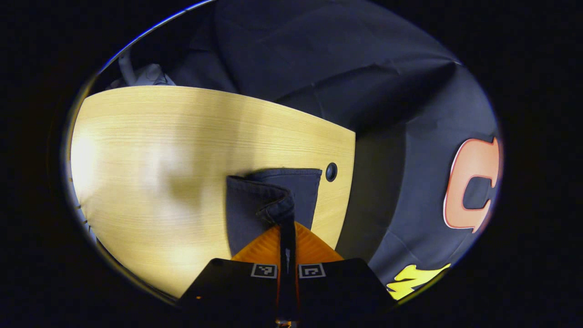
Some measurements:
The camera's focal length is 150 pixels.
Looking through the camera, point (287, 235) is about 117 mm away.
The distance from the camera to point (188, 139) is 166 mm.
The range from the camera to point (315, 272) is 60 mm.
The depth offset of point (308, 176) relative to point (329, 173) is -73 mm.
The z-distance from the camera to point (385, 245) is 326 mm.
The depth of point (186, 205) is 173 mm.
